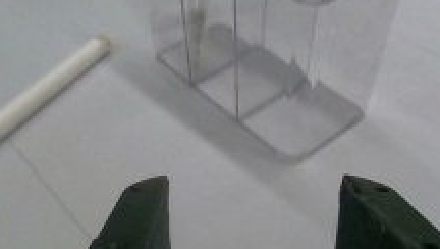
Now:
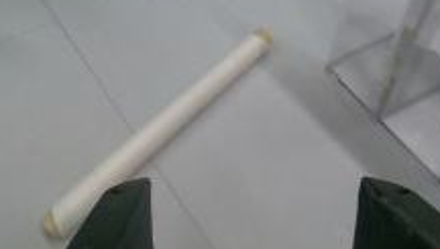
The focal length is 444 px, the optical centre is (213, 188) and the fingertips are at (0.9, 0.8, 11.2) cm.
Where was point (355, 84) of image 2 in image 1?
[178, 65]
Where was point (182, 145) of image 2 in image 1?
[35, 126]
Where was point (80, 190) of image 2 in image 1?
out of view
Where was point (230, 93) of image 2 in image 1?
[77, 84]
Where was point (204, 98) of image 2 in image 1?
[51, 88]
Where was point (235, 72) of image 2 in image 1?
[79, 67]
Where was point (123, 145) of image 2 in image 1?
out of view
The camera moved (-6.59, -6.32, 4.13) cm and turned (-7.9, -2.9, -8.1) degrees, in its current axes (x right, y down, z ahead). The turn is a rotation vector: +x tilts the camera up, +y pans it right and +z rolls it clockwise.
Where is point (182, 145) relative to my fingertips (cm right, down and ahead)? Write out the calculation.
In image 1: (35, 126)
Lens distortion: small
Without the rotation = (35, 126) rotated by (7.9, 2.9, 8.1) degrees = (70, 40)
Shift in x = 70 − 182 = -112 px
Pixels from centre = 70 − 213 = -143 px
Depth = (focal length × move right − pixels from centre × move ahead) ÷ shift = (444 × (-6.59) − (-143) × 4.13) ÷ (-112) = (-2925.96 − (-590.59)) ÷ (-112) = -2335.37 ÷ (-112) = 20.9 cm
Right of the camera = (x − centre x) × depth ÷ focal length = (182 − 213) × 20.9 ÷ 444 = -1.5 cm
Down from the camera = (y − centre y) × depth ÷ focal length = (145 − 188) × 20.9 ÷ 444 = -2.0 cm
Offset = (right, down, depth) − fingertips = (-1.5, -2.0, 20.9) − (0.9, 0.8, 11.2) = (-2.4, -2.8, 9.7) cm
Between the fingers? no
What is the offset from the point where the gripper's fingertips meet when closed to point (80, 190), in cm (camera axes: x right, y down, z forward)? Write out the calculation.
In image 1: out of view, so can't triangulate
Estimated depth ≈ 18.1 cm
Right of the camera = (x − centre x) × depth ÷ focal length = (80 − 213) × 18.1 ÷ 444 = -5.4 cm
Down from the camera = (y − centre y) × depth ÷ focal length = (190 − 188) × 18.1 ÷ 444 = 0.1 cm
Offset = (right, down, depth) − fingertips = (-5.4, 0.1, 18.1) − (0.9, 0.8, 11.2) = (-6.3, -0.7, 6.9) cm
Between the fingers? no
